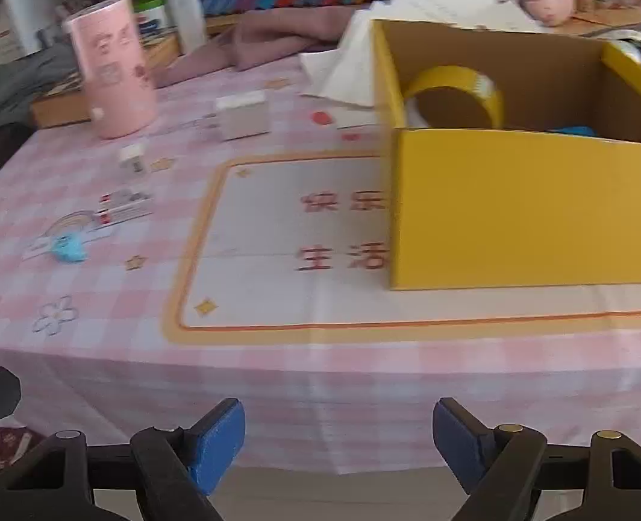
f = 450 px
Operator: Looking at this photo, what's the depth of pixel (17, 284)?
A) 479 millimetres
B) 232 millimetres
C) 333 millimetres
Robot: C)
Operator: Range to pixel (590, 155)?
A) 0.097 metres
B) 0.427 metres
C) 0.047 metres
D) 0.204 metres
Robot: D)
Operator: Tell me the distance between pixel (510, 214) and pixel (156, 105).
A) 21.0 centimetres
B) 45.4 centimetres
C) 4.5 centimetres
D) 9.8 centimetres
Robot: B)
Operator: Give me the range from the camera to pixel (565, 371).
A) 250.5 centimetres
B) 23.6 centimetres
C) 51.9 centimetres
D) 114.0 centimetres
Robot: B)
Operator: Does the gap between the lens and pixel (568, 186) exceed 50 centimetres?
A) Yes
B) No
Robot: B)
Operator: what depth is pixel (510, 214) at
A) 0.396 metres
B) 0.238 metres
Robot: B)
